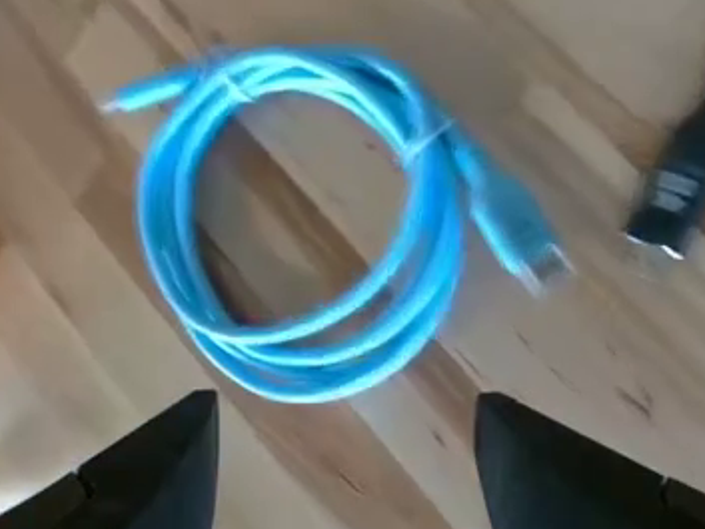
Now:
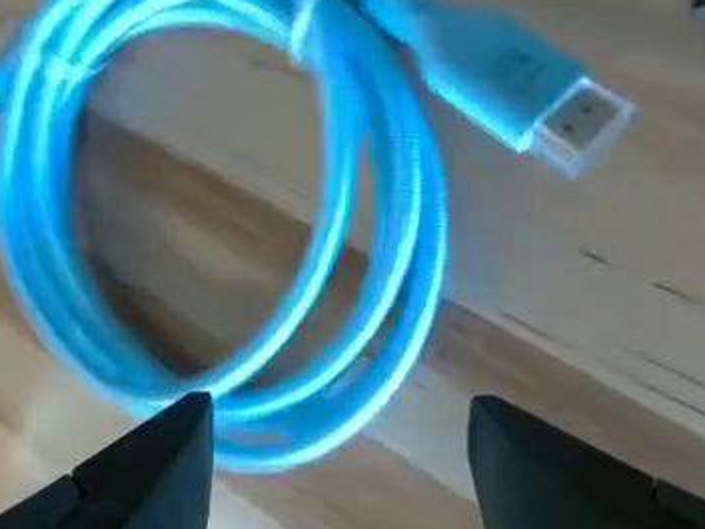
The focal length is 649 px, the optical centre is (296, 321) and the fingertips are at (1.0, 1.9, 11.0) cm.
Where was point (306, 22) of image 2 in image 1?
[418, 150]
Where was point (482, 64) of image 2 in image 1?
[507, 218]
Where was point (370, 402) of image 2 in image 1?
[357, 382]
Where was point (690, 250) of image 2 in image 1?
[576, 357]
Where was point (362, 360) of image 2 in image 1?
[365, 356]
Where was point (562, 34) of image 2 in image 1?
[551, 210]
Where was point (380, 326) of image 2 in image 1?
[385, 342]
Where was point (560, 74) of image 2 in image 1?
[545, 241]
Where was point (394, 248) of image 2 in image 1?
[414, 298]
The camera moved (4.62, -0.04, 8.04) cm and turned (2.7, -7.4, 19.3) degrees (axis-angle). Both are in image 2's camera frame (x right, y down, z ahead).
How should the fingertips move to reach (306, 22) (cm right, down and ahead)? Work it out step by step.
Same point in image 1: (418, 150)
Lens distortion: small
Without the rotation = (418, 150) rotated by (-2.7, 7.4, -19.3) degrees = (443, 133)
Parallax in x = 443 − 306 = 137 px
Pixels from centre = 443 − 296 = 147 px
Depth = (focal length × move right − pixels from centre × move ahead) / parallax = (649 × 4.62 − 147 × 8.04) / 137 = (2998.38 − 1181.88) / 137 = 1816.5 / 137 = 13.3 cm
Right of the camera = (x − centre x) × depth / focal length = (306 − 296) × 13.3 / 649 = 0.2 cm
Down from the camera = (y − centre y) × depth / focal length = (22 − 321) × 13.3 / 649 = -6.1 cm
Offset = (right, down, depth) − fingertips = (0.2, -6.1, 13.3) − (1.0, 1.9, 11.0) = (-0.8, -8.0, 2.3) cm
If I closed now, would that point be between the fingertips? no
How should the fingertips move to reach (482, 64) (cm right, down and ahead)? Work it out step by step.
Same point in image 1: (507, 218)
Lens distortion: small
Without the rotation = (507, 218) rotated by (-2.7, 7.4, -19.3) degrees = (557, 164)
Parallax in y = 164 − 64 = 100 px
Pixels from centre = 164 − 321 = -157 px
Depth = (focal length × move down − pixels from centre × move ahead) / parallax = (649 × (-0.04) − (-157) × 8.04) / 100 = (-25.96 − (-1262.28)) / 100 = 1236.32 / 100 = 12.4 cm
Right of the camera = (x − centre x) × depth / focal length = (482 − 296) × 12.4 / 649 = 3.6 cm
Down from the camera = (y − centre y) × depth / focal length = (64 − 321) × 12.4 / 649 = -4.9 cm
Offset = (right, down, depth) − fingertips = (3.6, -4.9, 12.4) − (1.0, 1.9, 11.0) = (2.6, -6.8, 1.4) cm
If I closed now, would that point be between the fingertips? no
